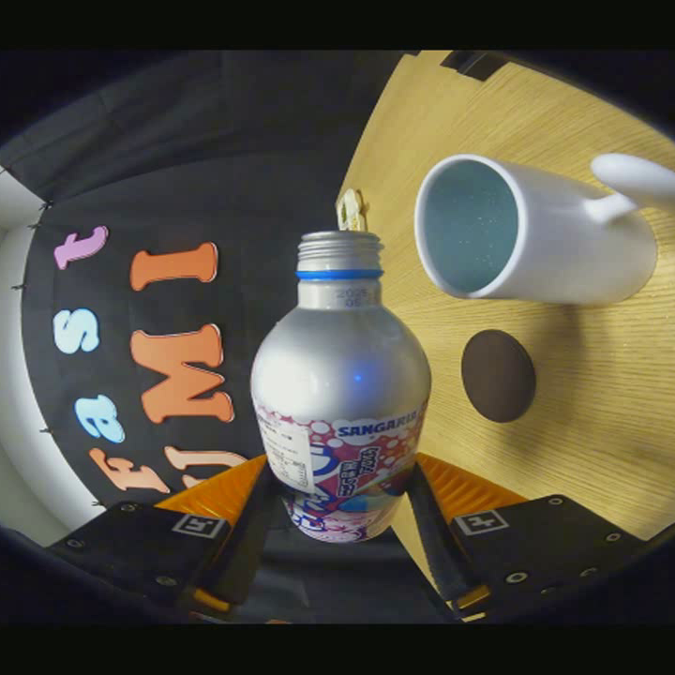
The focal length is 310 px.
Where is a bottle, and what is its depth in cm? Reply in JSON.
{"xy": [342, 373], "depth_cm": 8.5}
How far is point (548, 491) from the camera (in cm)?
12.5
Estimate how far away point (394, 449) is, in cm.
9.7
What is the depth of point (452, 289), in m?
0.10
